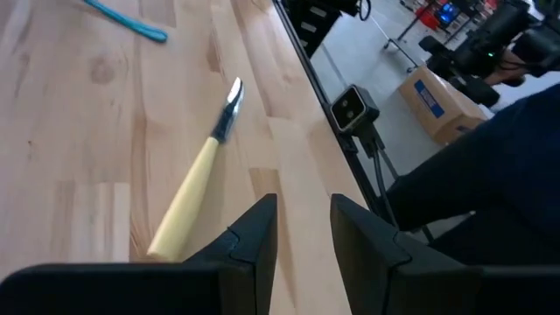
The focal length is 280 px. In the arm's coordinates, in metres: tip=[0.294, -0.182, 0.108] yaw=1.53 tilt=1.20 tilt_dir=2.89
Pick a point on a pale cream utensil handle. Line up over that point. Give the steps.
Pale cream utensil handle: pixel (168, 244)
Going straight down, the gripper lands at: (216, 300)
Offset right in the picture ≈ -0.039 m
Offset up in the picture ≈ 0.021 m
Picture right, in the arm's axes = (cos(yaw), sin(yaw)) = (cos(1.53), sin(1.53)) = (0.041, 0.999)
Picture up, in the arm's axes = (-sin(yaw), cos(yaw)) = (-0.999, 0.041)
Move = offset right · picture right + offset up · picture up = -0.039 · (0.041, 0.999) + 0.021 · (-0.999, 0.041) = (-0.023, -0.038) m
New position = tip + move = (0.294, -0.182) + (-0.023, -0.038) = (0.271, -0.220) m
Distance to move = √((-0.023)² + (-0.038)²) = 0.044 m
Lined up already (within 0.02 m)? 0.044 ≥ 0.02, so no
